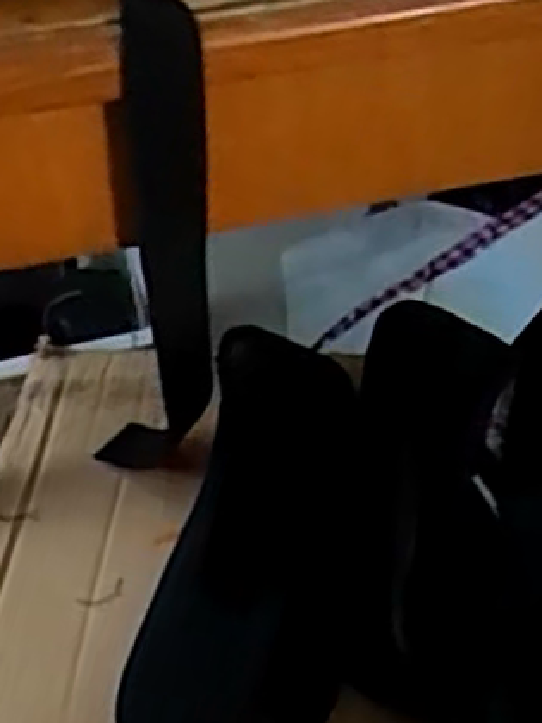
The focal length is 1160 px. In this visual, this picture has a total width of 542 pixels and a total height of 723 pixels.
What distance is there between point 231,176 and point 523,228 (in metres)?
0.539

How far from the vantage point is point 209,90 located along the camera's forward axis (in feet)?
1.533

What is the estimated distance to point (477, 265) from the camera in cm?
100.2

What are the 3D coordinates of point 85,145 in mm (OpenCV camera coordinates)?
(-78, -90, 487)

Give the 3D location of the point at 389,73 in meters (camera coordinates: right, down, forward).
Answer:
(0.048, -0.116, 0.466)

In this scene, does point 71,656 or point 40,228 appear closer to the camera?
point 40,228

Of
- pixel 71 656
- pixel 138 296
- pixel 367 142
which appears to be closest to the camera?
pixel 367 142

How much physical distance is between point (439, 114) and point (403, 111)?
0.018 meters

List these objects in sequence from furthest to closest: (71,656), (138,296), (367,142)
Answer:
(138,296)
(71,656)
(367,142)

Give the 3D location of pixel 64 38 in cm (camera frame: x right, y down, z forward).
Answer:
(-7.8, -12.2, 44.2)

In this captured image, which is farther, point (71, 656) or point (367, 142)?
point (71, 656)

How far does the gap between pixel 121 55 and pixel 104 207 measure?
0.075 metres

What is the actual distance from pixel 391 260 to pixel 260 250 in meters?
0.129

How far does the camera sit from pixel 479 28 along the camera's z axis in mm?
463

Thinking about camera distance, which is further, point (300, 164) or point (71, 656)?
point (71, 656)

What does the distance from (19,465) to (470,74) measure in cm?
35.2

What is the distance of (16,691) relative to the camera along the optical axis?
1.876 feet

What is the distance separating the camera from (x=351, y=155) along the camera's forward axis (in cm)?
51.2

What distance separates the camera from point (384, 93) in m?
0.476

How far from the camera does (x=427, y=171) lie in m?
0.529

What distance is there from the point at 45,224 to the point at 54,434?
20.3 cm

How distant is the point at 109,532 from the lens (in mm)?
626

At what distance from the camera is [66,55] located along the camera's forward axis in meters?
0.440
